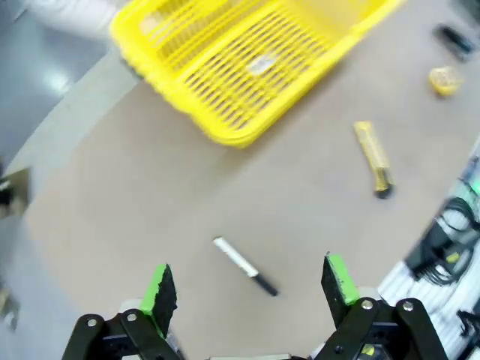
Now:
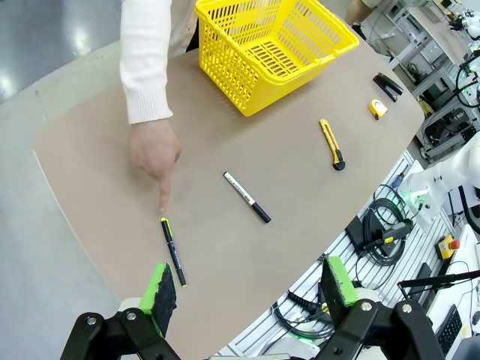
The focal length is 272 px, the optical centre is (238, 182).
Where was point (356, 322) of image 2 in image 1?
on the gripper
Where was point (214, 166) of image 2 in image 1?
[203, 229]
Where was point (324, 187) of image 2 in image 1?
[360, 230]
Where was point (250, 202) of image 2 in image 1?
[251, 273]
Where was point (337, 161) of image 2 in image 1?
[381, 187]
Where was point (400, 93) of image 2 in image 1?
[470, 50]
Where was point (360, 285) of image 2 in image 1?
hidden
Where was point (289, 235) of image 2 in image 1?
[307, 302]
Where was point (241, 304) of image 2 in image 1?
out of view
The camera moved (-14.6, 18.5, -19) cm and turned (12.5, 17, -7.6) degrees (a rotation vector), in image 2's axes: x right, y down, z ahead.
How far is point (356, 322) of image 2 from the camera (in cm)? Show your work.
In image 1: it moves with the camera, so can't triangulate
Depth by eye: about 8.2 cm
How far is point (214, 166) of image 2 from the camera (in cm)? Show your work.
In image 1: (203, 229)
Lens distortion: small
With the camera's turn undone = (203, 229) rotated by (-12.5, -17, 7.6) degrees = (98, 290)
Parallax in y = 290 - 166 = 124 px
Pixels from centre = 290 - 182 = 108 px
Depth = (focal length * move down - pixels from centre * move ahead) / parallax = (272 * 18.5 - 108 * (-19)) / 124 = (5032 - (-2052)) / 124 = 7084 / 124 = 57.1 cm
